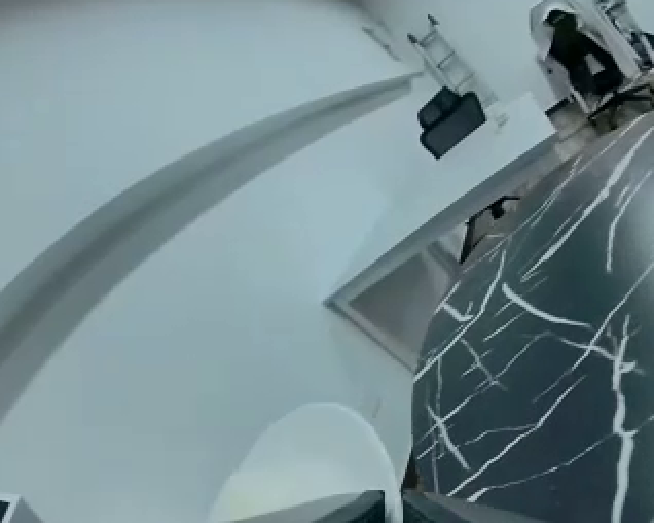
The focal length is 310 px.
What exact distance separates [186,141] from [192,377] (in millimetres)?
813

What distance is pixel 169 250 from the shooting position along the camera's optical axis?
1.062 metres

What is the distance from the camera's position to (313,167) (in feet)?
5.591

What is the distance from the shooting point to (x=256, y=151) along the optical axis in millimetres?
1531

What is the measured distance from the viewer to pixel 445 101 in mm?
2012

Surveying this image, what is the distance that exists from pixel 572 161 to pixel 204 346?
1.080 metres

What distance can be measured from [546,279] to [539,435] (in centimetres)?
21.2

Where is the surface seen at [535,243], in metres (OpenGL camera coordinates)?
(0.308, 0.039, -0.404)

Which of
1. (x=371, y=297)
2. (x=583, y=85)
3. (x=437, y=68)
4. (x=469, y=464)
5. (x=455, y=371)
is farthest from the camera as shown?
(x=437, y=68)

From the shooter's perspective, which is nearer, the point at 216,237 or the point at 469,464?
the point at 469,464

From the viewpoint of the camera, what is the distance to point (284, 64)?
5.926 ft

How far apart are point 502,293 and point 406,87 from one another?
361.1cm

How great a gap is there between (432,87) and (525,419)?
14.511ft

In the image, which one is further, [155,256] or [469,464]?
[155,256]

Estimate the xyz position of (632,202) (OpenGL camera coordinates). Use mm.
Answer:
(376, 99, -284)

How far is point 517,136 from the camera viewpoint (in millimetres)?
798

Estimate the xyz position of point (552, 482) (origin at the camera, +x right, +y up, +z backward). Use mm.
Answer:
(163, -160, -151)

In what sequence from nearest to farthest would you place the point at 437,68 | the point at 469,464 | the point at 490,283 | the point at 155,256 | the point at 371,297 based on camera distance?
1. the point at 469,464
2. the point at 490,283
3. the point at 155,256
4. the point at 371,297
5. the point at 437,68

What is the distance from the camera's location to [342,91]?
79.09 inches

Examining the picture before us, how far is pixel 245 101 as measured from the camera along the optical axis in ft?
4.671

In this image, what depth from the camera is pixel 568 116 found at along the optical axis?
8.541ft

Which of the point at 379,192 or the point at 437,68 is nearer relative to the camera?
the point at 379,192

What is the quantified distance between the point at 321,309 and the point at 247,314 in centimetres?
30.7
